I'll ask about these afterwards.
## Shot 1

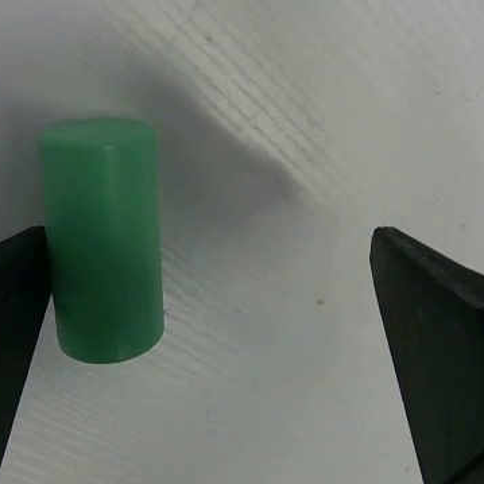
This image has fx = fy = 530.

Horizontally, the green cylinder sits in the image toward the left.
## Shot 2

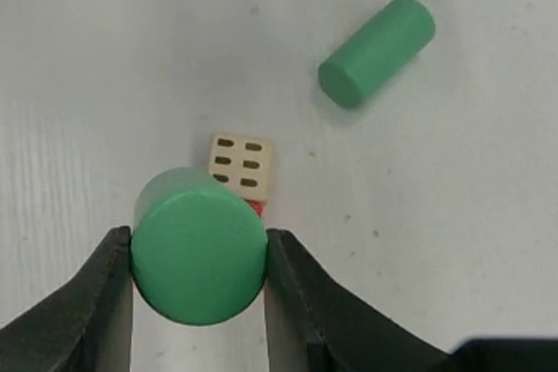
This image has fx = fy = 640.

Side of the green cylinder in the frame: right.
